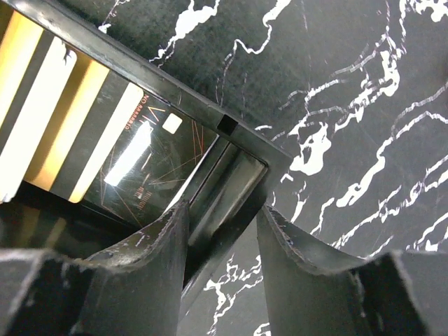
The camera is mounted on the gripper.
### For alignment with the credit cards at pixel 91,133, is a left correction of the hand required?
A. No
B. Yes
B

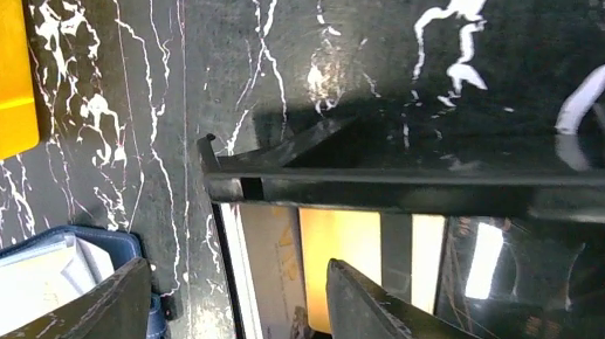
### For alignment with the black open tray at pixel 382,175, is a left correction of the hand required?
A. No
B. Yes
A

